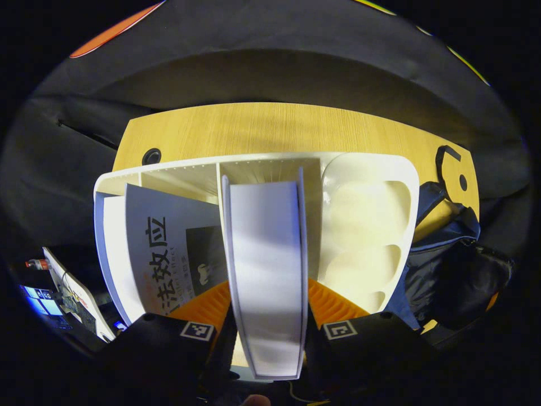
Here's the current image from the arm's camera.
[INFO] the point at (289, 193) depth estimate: 7.9 cm.
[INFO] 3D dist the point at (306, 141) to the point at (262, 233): 28.5 cm.
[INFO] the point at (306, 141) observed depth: 31.3 cm.
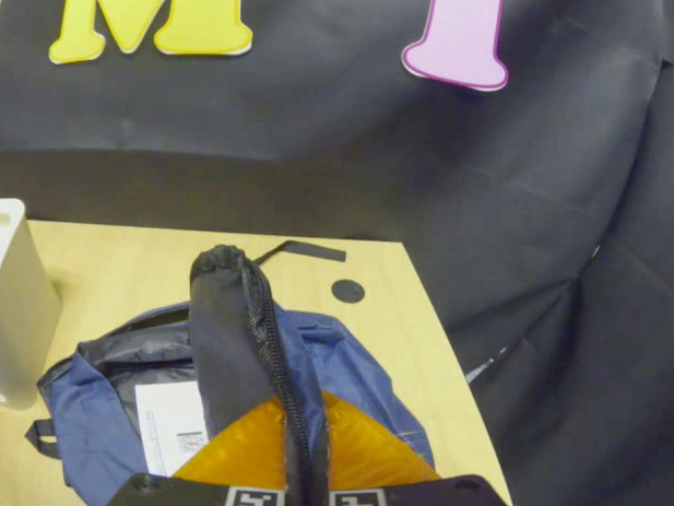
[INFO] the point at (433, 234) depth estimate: 67.1 cm.
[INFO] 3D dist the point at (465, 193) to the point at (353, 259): 24.5 cm.
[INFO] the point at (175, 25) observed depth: 38.8 cm.
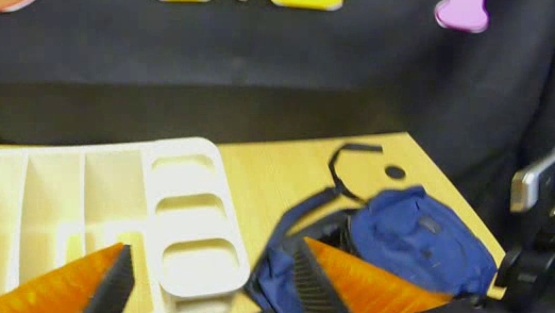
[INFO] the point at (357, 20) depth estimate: 59.5 cm.
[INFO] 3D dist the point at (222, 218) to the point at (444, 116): 60.9 cm.
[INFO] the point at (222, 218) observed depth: 39.6 cm.
